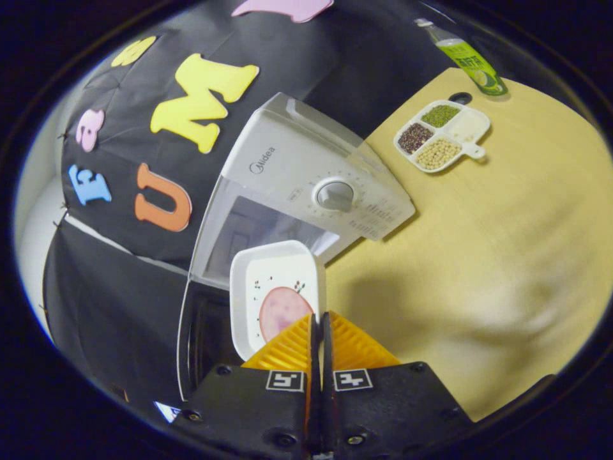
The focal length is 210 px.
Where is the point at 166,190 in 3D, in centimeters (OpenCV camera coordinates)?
(-54.5, -17.7, 64.8)

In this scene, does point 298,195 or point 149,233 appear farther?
point 149,233

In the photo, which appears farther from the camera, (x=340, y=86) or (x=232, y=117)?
(x=232, y=117)

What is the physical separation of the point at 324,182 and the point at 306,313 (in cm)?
14.5

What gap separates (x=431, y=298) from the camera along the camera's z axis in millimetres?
198

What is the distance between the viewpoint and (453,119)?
23.0 cm

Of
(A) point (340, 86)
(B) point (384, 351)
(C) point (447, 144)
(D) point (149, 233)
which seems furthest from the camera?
(D) point (149, 233)

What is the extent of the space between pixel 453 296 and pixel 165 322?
1.21 m

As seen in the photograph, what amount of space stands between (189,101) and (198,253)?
54.1 centimetres

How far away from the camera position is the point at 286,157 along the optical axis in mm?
184

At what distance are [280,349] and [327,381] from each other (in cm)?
3.9

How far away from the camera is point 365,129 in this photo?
54.5 centimetres

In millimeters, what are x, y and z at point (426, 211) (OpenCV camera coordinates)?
(170, -31, 252)

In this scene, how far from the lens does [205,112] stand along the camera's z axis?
476 mm

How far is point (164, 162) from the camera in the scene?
1.814ft

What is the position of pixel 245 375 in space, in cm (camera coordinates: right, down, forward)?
(-2.6, 6.6, 6.0)

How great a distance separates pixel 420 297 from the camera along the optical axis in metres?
0.21

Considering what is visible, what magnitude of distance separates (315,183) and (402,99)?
54.2cm

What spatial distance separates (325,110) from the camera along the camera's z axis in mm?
501

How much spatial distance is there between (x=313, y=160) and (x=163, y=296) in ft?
3.17

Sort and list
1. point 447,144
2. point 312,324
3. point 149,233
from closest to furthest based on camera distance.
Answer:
1. point 312,324
2. point 447,144
3. point 149,233

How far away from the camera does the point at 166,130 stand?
1.593 ft
